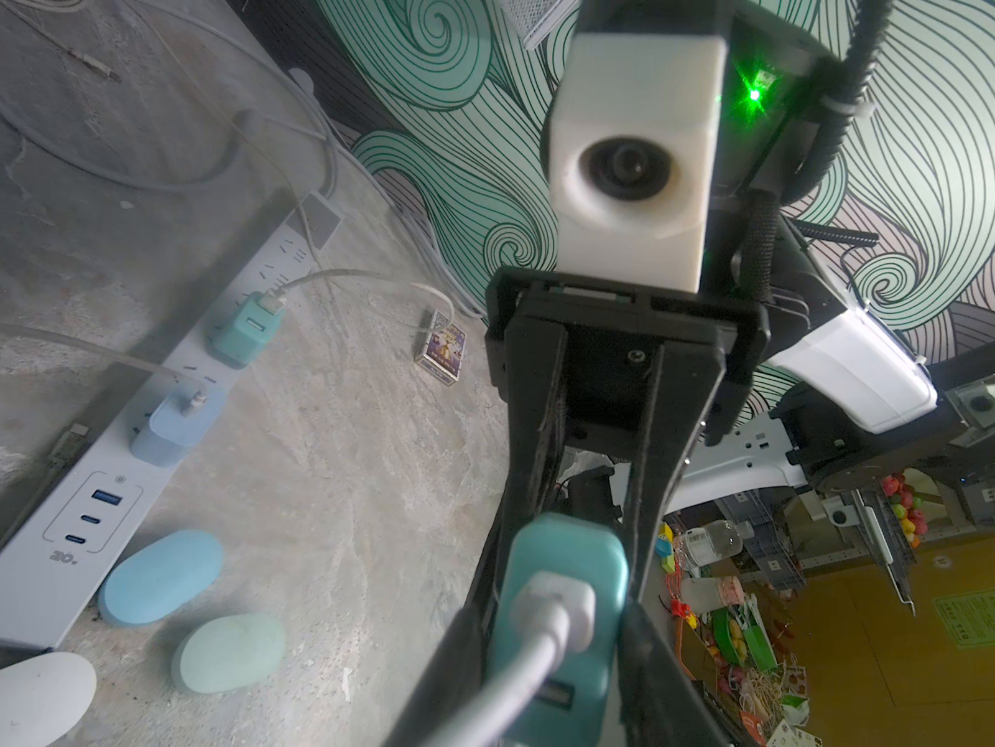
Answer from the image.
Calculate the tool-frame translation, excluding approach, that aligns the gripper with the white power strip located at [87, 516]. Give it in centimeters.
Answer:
Left: 26.1 cm and down: 8.3 cm
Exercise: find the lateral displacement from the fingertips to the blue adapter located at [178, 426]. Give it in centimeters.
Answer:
Left: 22.2 cm
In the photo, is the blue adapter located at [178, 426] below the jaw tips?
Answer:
No
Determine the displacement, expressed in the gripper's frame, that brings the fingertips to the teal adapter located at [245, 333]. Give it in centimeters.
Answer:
Left: 22.0 cm, down: 2.1 cm and forward: 22.5 cm
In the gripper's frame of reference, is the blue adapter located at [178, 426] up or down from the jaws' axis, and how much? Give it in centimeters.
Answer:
Down: 4.9 cm
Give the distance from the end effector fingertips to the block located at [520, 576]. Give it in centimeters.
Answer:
Approx. 1.3 cm
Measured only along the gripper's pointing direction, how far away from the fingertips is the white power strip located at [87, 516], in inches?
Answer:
Approx. 4.6 in
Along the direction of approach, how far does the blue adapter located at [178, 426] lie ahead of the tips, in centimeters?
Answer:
Approx. 15.1 cm
